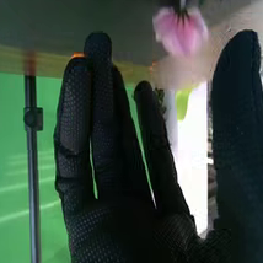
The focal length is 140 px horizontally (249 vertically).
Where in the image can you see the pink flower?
(178, 31)

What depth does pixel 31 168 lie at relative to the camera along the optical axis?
31.8cm

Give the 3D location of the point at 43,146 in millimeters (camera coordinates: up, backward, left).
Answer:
(-62, -998, 628)

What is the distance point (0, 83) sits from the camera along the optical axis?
0.92m

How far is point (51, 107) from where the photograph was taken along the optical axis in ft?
3.35

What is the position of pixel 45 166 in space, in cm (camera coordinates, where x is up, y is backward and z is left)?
(-14.1, -100.1, 62.1)

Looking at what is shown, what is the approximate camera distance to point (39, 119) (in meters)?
0.33

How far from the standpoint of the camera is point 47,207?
100.9 centimetres

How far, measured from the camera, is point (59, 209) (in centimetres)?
104.1

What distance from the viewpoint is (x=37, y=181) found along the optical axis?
328 millimetres

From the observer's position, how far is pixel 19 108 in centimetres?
96.6
